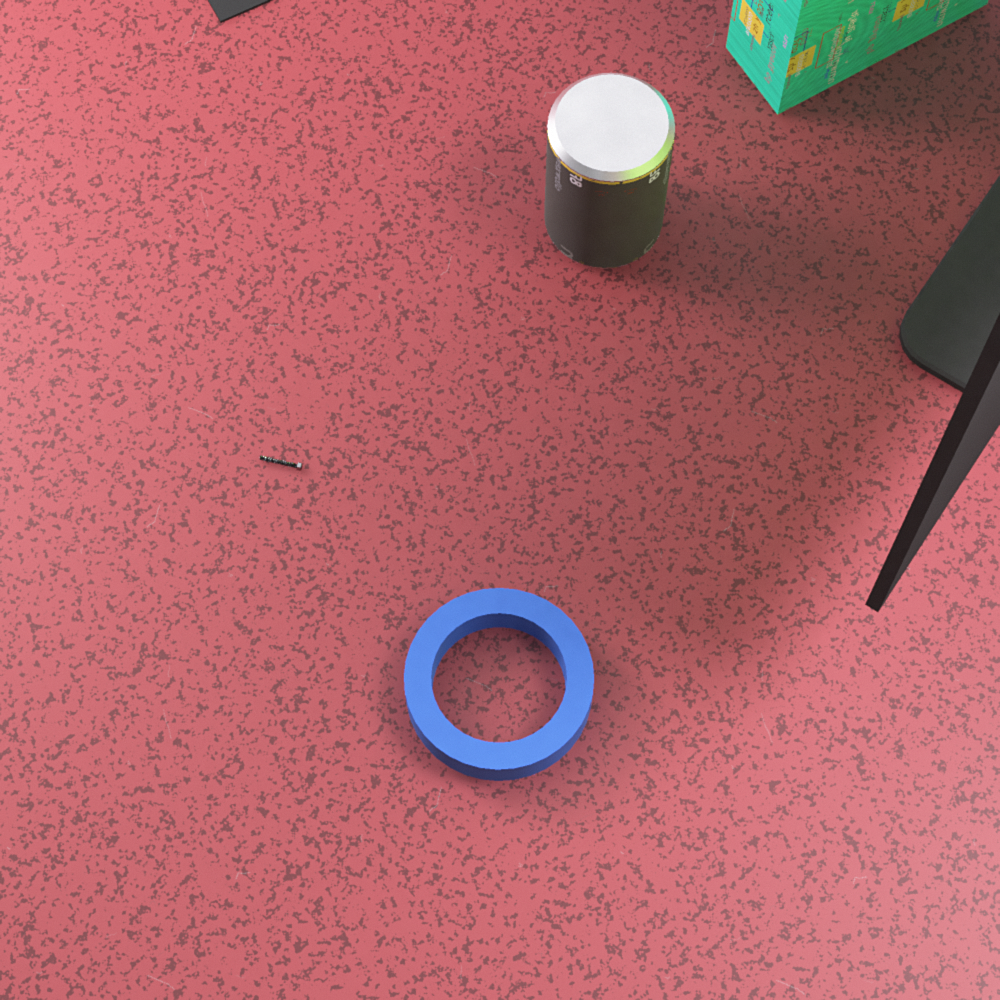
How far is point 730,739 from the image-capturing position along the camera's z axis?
119.1cm

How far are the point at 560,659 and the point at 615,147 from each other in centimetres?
29.6

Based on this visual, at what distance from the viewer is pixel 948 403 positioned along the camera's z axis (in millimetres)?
1272

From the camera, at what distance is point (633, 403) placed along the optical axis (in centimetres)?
127.2

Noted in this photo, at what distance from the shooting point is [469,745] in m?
1.164

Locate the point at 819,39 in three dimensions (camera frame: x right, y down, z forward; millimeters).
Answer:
(196, -283, 1294)

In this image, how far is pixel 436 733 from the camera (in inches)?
45.95

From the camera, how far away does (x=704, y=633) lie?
1215mm

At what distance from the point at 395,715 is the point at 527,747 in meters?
0.082

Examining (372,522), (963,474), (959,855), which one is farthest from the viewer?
(372,522)

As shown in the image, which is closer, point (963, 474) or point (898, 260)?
point (963, 474)

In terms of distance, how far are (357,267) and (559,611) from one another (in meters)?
0.266

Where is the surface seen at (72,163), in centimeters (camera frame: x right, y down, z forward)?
(-27.1, -21.3, 133.8)

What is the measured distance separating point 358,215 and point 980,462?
1.350 feet

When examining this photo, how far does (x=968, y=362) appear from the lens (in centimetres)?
127.2

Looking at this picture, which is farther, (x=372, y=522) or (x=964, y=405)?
(x=372, y=522)

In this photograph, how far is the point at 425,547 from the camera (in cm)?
123.6
